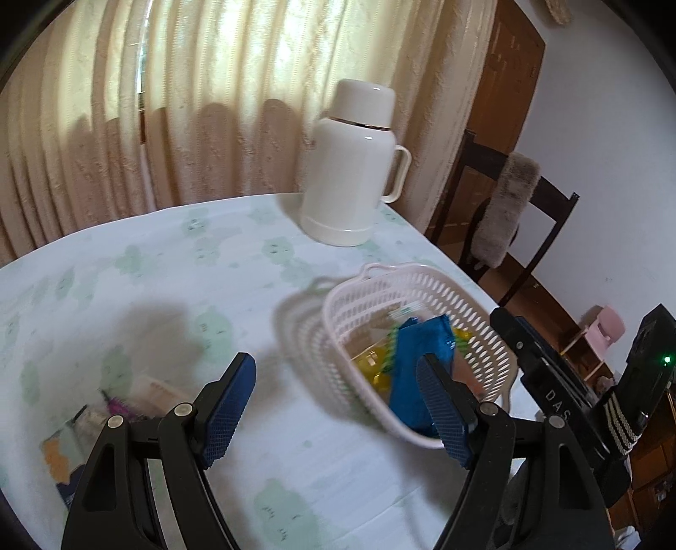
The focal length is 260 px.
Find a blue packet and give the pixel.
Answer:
[413, 358]

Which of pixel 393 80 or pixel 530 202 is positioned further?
pixel 393 80

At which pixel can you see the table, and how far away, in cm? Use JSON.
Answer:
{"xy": [178, 270], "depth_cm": 29.2}

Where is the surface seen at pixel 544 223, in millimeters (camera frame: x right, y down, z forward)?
(1663, -513, 1544)

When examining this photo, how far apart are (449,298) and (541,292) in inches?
84.54

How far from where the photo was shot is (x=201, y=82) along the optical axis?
509mm

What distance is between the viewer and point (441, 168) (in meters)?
1.09

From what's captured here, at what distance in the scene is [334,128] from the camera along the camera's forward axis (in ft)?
0.96

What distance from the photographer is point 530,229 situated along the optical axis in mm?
1675

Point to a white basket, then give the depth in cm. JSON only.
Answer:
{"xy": [423, 287], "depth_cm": 28.3}

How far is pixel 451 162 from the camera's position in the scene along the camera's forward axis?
1.12 meters

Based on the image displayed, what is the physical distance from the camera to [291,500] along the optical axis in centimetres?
14.9

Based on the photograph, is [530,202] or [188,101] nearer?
[188,101]

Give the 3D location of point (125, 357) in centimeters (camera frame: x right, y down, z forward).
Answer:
(-21.7, 7.2, 19.5)

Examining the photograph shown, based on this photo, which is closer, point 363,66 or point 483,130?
point 363,66

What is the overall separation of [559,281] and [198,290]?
2342mm

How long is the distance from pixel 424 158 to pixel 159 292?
1.14 metres

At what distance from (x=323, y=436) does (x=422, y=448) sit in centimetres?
9.3

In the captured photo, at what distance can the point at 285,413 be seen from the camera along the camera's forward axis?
20.4 centimetres

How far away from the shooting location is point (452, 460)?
7.40 inches
